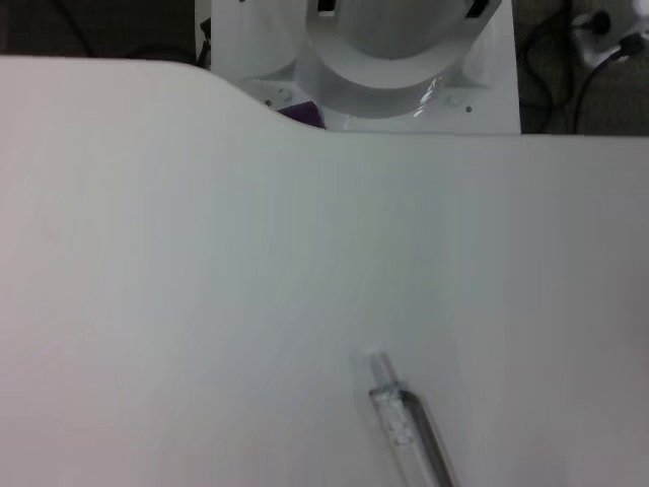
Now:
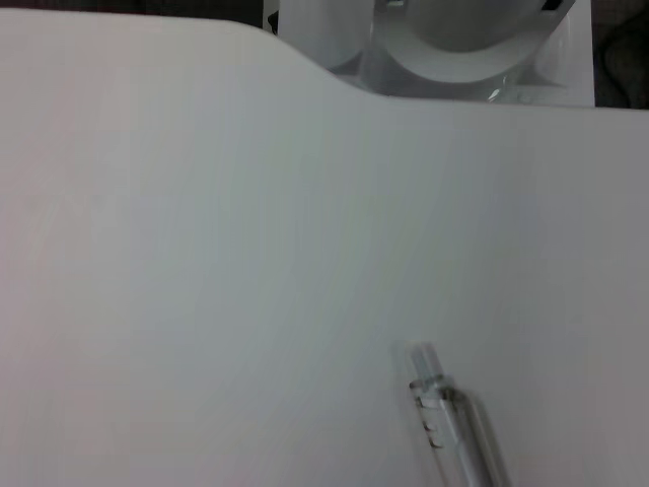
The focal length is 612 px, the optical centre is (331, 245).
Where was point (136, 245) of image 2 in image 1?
[100, 276]
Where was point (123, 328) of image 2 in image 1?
[92, 357]
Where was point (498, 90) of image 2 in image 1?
[429, 93]
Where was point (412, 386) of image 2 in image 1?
[371, 393]
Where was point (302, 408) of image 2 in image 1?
[269, 420]
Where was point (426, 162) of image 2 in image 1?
[371, 185]
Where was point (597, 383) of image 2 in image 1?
[532, 376]
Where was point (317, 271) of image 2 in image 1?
[276, 291]
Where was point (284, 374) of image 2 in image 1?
[250, 390]
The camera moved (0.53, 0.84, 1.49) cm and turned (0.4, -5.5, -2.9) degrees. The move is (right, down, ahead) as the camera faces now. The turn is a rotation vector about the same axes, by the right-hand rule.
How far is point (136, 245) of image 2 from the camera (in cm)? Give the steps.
Same point in image 1: (100, 276)
Lens distortion: small
Corrected for the turn = (100, 276) rotated by (-0.4, 5.5, 2.9) degrees = (164, 269)
Disparity in x = 164 − 136 = 28 px
Pixels from centre = 164 − 331 = -167 px
Depth = (focal length × move right − pixels from centre × move ahead) ÷ disparity = (612 × 0.53 − (-167) × 1.49) ÷ 28 = (324.36 − (-248.83)) ÷ 28 = 573.19 ÷ 28 = 20.5 cm
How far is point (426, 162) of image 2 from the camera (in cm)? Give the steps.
Same point in image 1: (371, 185)
Lens distortion: small
Corrected for the turn = (371, 185) rotated by (-0.4, 5.5, 2.9) degrees = (433, 192)
Disparity in y = 192 − 162 = 30 px
Pixels from centre = 192 − 245 = -53 px
Depth = (focal length × move down − pixels from centre × move ahead) ÷ disparity = (612 × 0.84 − (-53) × 1.49) ÷ 30 = (514.08 − (-78.97)) ÷ 30 = 593.05 ÷ 30 = 19.8 cm
